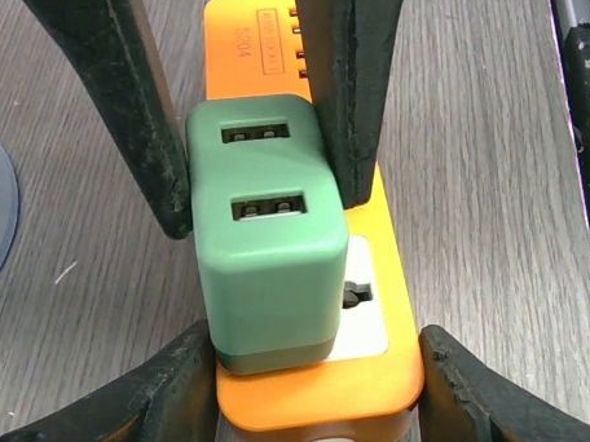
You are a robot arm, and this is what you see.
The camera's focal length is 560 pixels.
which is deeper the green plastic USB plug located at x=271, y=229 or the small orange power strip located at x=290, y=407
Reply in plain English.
Comparing the green plastic USB plug located at x=271, y=229 with the small orange power strip located at x=290, y=407, the object at greater depth is the small orange power strip.
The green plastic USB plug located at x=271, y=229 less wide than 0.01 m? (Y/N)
N
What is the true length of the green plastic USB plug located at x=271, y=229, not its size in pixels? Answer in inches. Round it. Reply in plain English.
Taking its longest dimension, the green plastic USB plug located at x=271, y=229 measures about 2 in.
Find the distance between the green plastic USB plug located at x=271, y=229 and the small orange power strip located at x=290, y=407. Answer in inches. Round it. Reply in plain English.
The straight-line distance between the green plastic USB plug located at x=271, y=229 and the small orange power strip located at x=290, y=407 is 2 in.
